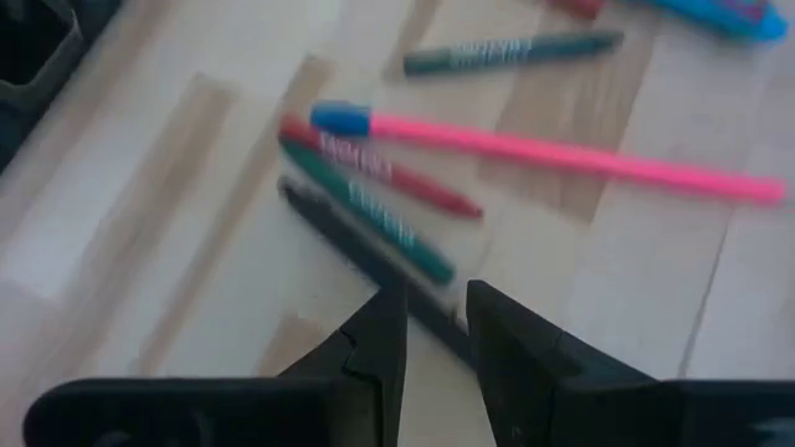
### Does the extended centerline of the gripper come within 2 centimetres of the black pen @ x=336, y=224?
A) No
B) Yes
A

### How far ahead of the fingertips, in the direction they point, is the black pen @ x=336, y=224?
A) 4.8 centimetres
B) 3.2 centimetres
A

